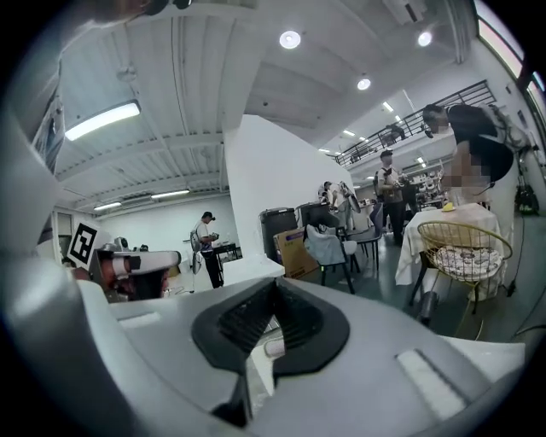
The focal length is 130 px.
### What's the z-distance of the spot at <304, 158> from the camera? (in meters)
~3.18 metres

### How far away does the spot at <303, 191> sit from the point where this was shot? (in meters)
~2.95 metres

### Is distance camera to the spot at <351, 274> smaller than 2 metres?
yes

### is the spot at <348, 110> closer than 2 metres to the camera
no

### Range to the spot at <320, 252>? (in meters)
~1.22 metres

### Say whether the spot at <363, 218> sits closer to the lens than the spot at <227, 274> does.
no

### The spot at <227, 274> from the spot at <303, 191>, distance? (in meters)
~2.44 metres

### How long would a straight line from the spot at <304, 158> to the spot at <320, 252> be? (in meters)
~2.73 metres

